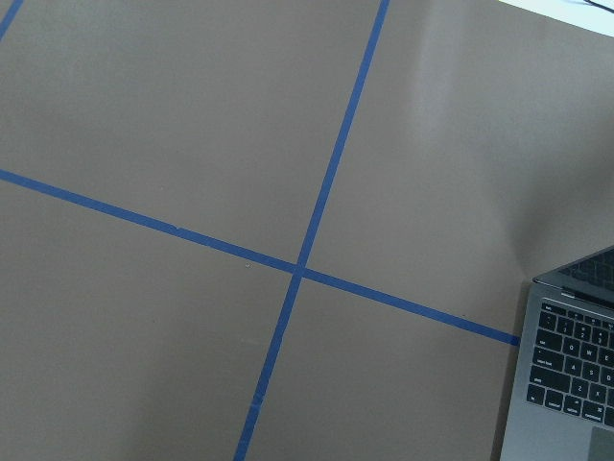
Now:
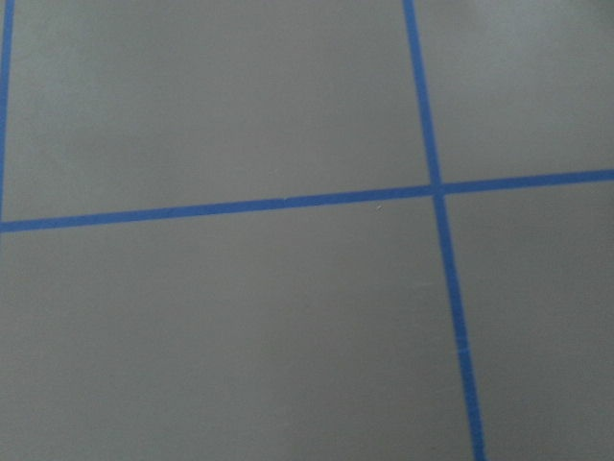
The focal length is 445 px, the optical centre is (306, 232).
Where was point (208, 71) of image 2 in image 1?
[166, 99]
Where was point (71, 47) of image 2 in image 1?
[67, 30]
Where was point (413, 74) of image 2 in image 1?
[323, 173]
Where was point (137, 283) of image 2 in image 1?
[27, 244]
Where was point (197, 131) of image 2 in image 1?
[134, 142]
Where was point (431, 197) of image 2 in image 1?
[291, 274]
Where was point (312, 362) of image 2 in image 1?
[135, 366]
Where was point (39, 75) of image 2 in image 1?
[31, 41]
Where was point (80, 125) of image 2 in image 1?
[43, 96]
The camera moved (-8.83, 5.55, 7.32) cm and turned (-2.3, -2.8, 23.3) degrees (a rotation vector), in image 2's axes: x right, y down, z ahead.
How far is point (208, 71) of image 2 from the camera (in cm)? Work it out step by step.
Match in image 1: (166, 99)
Lens distortion: small
Without the rotation = (166, 99) rotated by (2.3, 2.8, -23.3) degrees = (144, 144)
Disparity in y = 144 - 71 = 73 px
Pixels from centre = 144 - 232 = -88 px
Depth = (focal length · move down - pixels from centre · move ahead) / disparity = (445 · 5.55 - (-88) · 7.32) / 73 = (2469.75 - (-644.16)) / 73 = 3113.91 / 73 = 42.7 cm
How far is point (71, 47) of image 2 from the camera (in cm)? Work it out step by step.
Match in image 1: (67, 30)
Lens distortion: small
Without the rotation = (67, 30) rotated by (2.3, 2.8, -23.3) degrees = (28, 121)
Disparity in y = 121 - 47 = 74 px
Pixels from centre = 121 - 232 = -111 px
Depth = (focal length · move down - pixels from centre · move ahead) / disparity = (445 · 5.55 - (-111) · 7.32) / 74 = (2469.75 - (-812.52)) / 74 = 3282.27 / 74 = 44.4 cm
